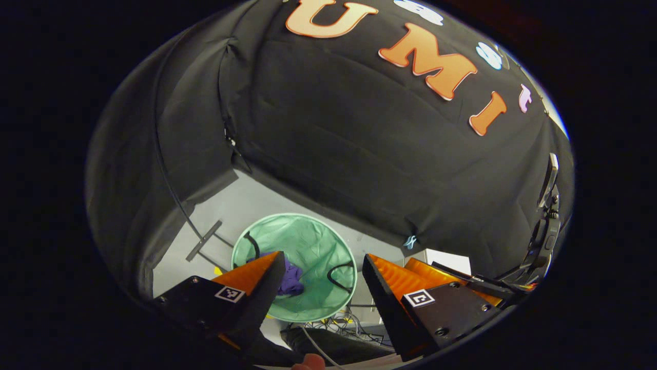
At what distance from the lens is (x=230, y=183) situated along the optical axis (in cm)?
73.2

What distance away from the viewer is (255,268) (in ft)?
0.320

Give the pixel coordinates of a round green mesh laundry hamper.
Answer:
(308,239)

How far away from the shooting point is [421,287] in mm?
71

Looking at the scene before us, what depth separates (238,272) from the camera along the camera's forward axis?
8.7 cm

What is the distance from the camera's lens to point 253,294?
6.5 cm

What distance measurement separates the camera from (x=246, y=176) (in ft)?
2.642

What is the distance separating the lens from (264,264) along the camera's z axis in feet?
0.349

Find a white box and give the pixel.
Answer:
(446, 257)

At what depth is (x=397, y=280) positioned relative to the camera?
0.087 metres

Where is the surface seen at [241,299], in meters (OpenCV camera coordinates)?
(-0.042, 0.062, 0.054)

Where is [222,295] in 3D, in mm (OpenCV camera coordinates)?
(-52, 60, 51)

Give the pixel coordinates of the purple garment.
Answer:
(292,280)
